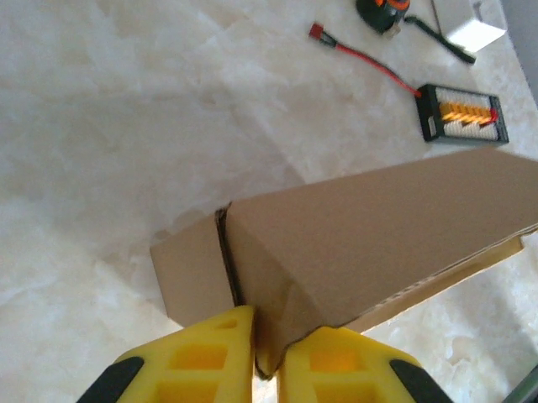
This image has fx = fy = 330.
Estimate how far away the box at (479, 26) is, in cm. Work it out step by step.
Physical span ≈ 8.9 cm
Edge pixels: (440, 26), (506, 26)
Span in the image = 506 - 440 = 66 px
Depth = focal length * physical span / span in the image = 330 * 8.9 / 66 = 44.5 cm
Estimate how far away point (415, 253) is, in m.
0.092
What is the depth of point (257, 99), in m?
0.293
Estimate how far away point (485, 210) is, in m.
0.117
